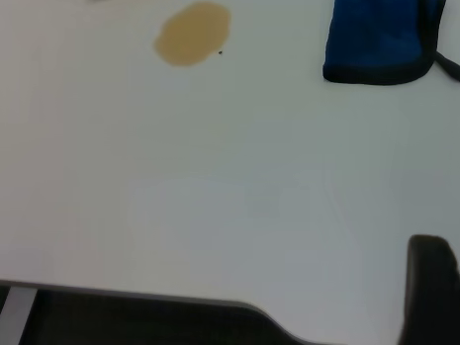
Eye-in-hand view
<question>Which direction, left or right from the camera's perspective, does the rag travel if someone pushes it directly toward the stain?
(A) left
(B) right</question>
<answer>(A)</answer>
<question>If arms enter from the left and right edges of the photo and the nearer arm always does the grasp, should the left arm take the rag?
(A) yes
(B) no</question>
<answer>(B)</answer>
